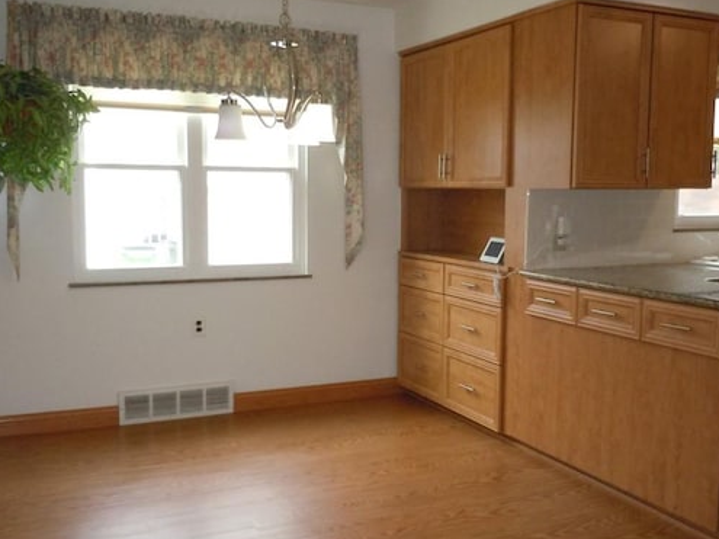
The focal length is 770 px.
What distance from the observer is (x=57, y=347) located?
4.28 metres

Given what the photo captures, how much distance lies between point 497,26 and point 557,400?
1970 millimetres

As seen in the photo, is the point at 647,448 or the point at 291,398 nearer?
the point at 647,448

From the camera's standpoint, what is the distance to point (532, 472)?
147 inches

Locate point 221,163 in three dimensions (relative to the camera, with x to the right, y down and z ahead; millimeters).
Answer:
(-833, -639, 4618)

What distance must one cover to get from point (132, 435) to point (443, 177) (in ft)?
7.65

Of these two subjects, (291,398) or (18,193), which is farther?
(291,398)

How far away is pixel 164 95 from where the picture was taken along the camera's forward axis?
173 inches

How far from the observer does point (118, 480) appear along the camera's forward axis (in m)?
3.61

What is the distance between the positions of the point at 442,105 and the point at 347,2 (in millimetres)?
918

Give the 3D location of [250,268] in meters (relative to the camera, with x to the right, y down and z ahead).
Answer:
(-0.68, -0.01, 4.75)

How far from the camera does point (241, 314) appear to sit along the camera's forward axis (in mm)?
4713

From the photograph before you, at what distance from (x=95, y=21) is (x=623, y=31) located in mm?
2728

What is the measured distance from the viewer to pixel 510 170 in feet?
13.3

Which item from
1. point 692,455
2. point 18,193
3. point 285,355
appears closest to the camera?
point 692,455

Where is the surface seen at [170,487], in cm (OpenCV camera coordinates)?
(-87, 101, 353)

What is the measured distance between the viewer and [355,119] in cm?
480

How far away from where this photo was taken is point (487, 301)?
4.21 metres

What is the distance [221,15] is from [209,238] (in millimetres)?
1320

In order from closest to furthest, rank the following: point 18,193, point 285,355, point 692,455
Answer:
point 692,455 → point 18,193 → point 285,355

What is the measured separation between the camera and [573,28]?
359cm

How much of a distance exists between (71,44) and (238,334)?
190cm
